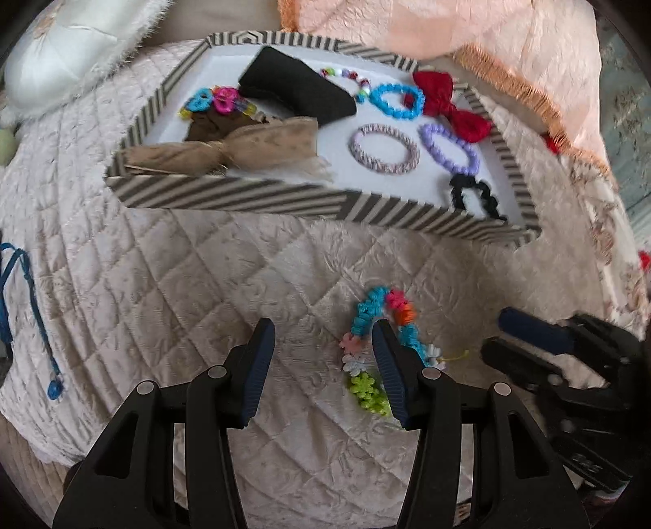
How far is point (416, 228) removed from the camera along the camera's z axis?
0.526ft

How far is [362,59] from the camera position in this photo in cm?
21.6

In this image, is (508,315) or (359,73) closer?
(508,315)

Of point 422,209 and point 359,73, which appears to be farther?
point 359,73

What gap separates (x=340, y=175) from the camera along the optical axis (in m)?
0.17

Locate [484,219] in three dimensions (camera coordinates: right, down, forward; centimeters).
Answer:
(10.6, -3.1, 13.8)

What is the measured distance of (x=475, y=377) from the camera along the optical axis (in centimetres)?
13.8

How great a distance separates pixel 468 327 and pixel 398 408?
4.27 inches

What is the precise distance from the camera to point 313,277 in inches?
5.55

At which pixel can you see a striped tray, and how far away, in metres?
[285, 201], 0.134 metres

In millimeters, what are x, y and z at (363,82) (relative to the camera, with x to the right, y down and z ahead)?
(44, -193, 209)

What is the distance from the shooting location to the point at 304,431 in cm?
11.1

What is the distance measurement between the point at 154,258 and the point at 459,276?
0.20 metres

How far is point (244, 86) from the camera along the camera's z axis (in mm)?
166

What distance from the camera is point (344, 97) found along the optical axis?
0.16 metres

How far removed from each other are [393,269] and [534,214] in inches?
6.10

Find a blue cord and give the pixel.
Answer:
[38, 317]

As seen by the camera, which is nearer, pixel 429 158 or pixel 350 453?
pixel 350 453

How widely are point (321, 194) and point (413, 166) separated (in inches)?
4.02
